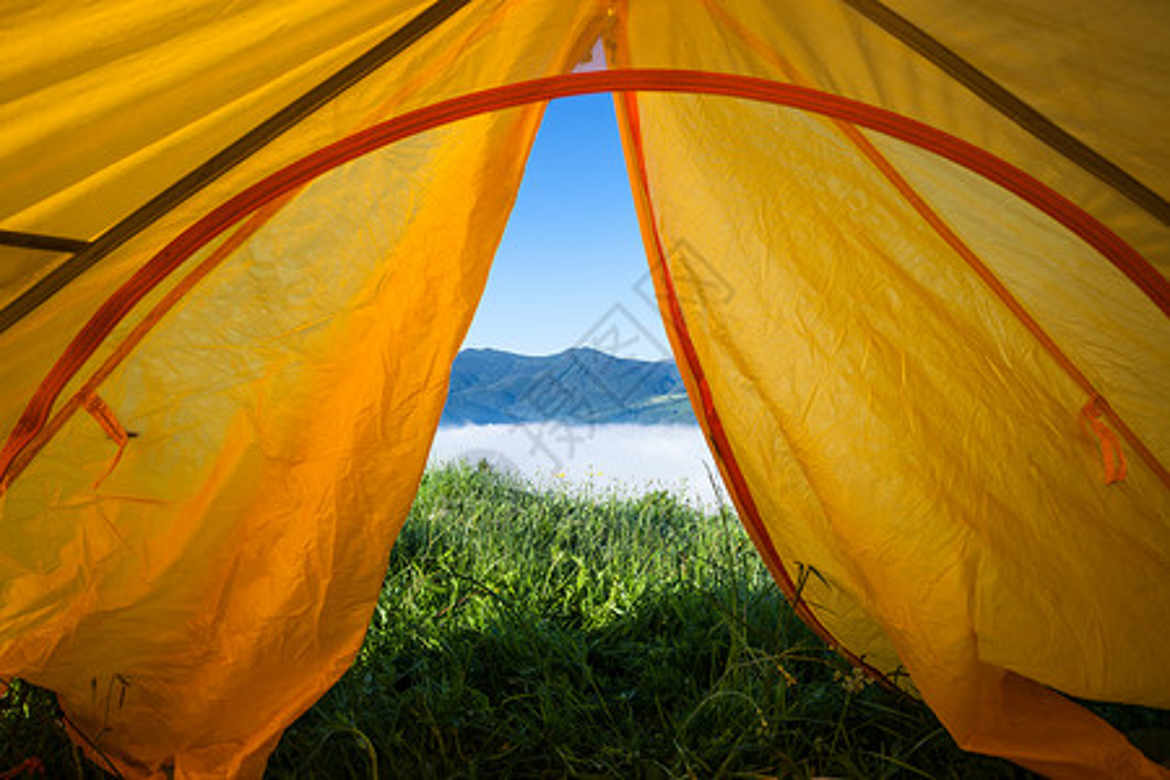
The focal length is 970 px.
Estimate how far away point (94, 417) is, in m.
1.237
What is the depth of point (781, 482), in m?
1.482
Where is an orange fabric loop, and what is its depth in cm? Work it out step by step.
Location: (110, 430)
Edge pixels: (100, 396), (113, 471)
Size in pixels = √((113 − 100)² + (471 − 396)²) = 76 px
Physical size ≈ 9.8 cm
Depth = focal length × physical size ÷ size in pixels = 970 × 9.8 ÷ 76 = 125.1 cm
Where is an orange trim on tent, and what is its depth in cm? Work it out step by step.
Location: (718, 432)
Edge pixels: (625, 100), (890, 687)
Size in pixels = √((890 − 625)² + (687 − 100)²) = 644 px
Physical size ≈ 106.1 cm
Depth = focal length × physical size ÷ size in pixels = 970 × 106.1 ÷ 644 = 159.8 cm
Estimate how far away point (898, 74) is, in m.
1.079
